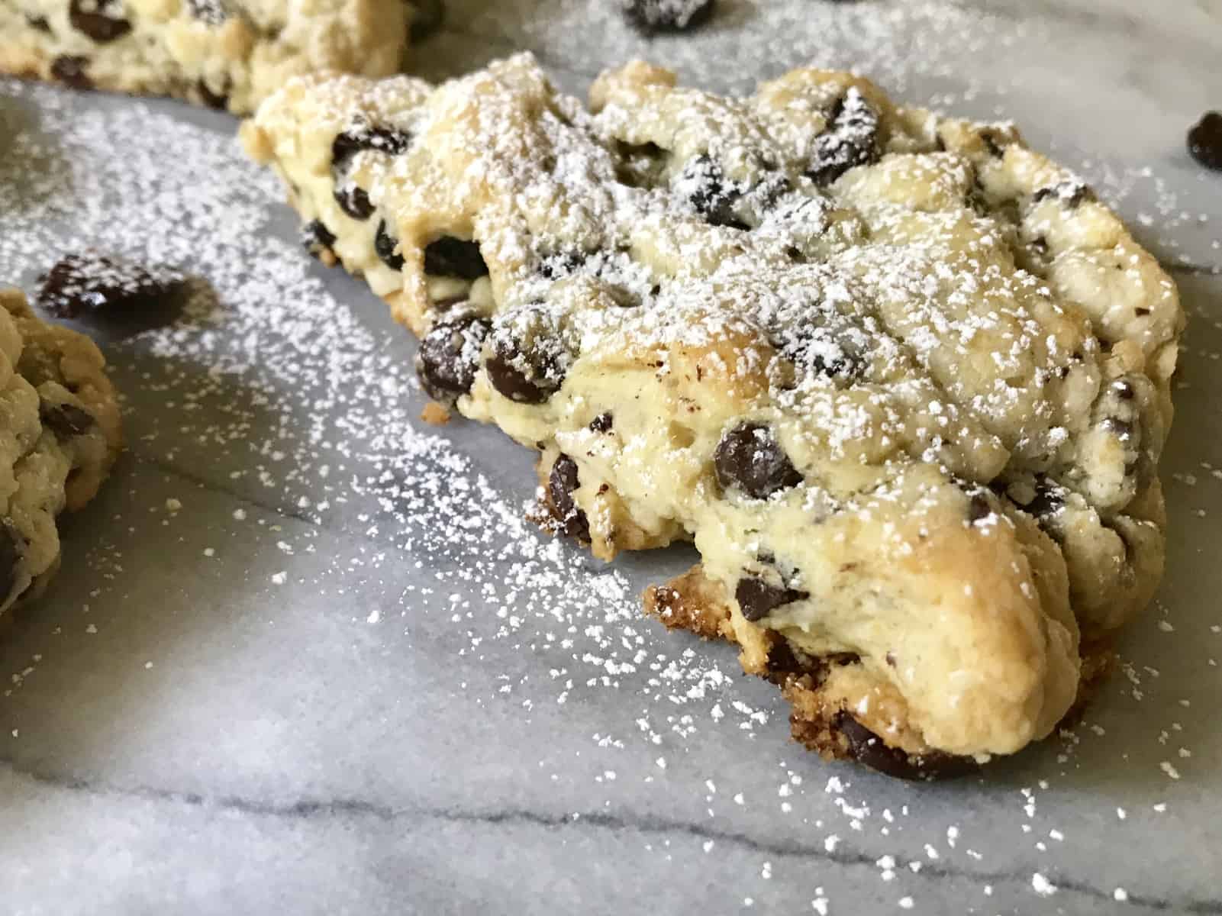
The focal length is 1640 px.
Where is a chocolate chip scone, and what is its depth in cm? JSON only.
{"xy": [786, 370], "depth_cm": 14.0}
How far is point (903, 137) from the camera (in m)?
0.166
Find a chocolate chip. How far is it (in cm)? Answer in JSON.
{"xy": [107, 286], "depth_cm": 17.4}
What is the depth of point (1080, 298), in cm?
15.0
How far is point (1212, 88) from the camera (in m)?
0.205
